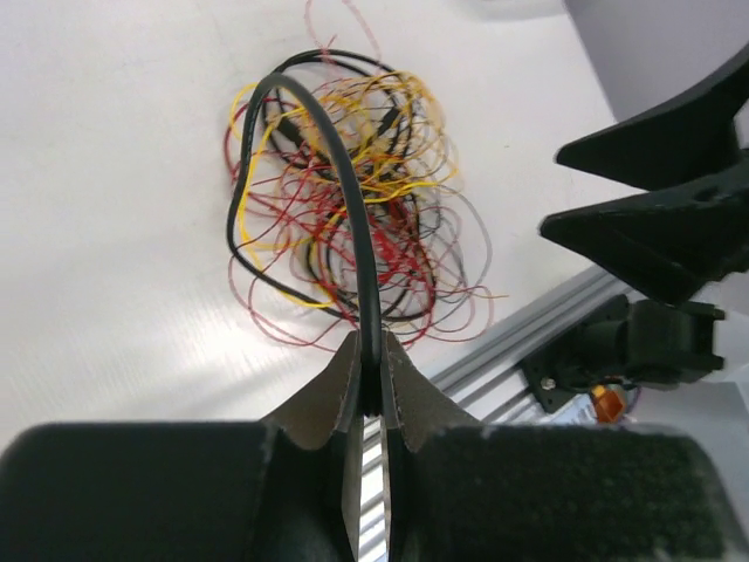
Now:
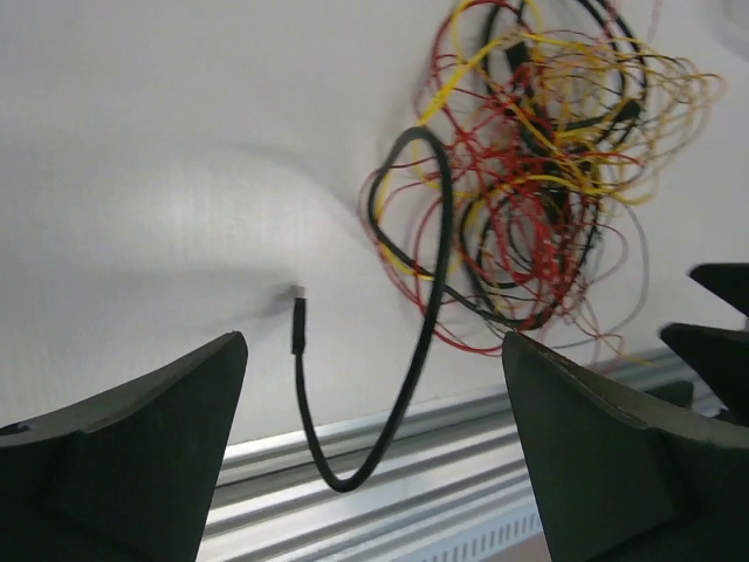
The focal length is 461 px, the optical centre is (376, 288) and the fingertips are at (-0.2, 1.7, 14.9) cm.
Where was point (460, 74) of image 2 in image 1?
[254, 163]
